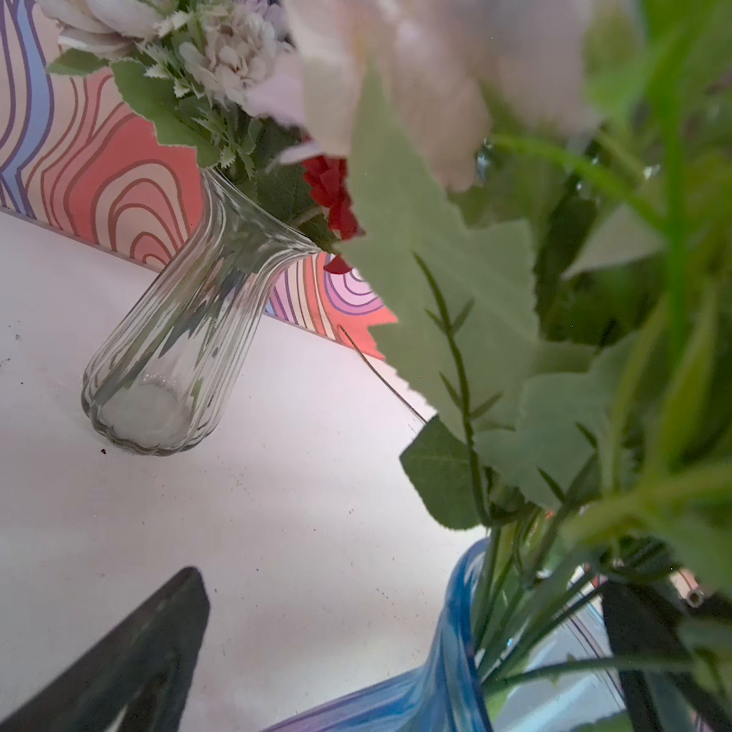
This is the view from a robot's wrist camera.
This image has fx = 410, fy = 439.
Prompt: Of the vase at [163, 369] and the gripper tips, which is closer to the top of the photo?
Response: the vase at [163, 369]

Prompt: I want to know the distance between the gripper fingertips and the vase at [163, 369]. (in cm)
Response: 27.1

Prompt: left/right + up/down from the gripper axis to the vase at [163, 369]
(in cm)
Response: 17.4 to the left / 5.3 down

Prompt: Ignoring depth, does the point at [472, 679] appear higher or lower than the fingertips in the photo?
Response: lower

